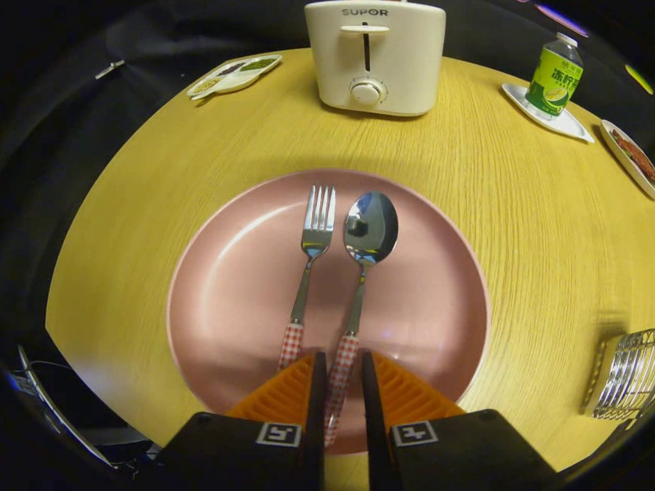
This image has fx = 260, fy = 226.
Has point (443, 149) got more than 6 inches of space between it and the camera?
yes
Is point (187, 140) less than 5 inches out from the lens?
no
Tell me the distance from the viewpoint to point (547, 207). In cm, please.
17.2 centimeters
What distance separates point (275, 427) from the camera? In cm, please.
6.1 centimeters
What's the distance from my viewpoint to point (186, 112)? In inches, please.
13.2 inches
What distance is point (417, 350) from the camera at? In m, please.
0.138 meters
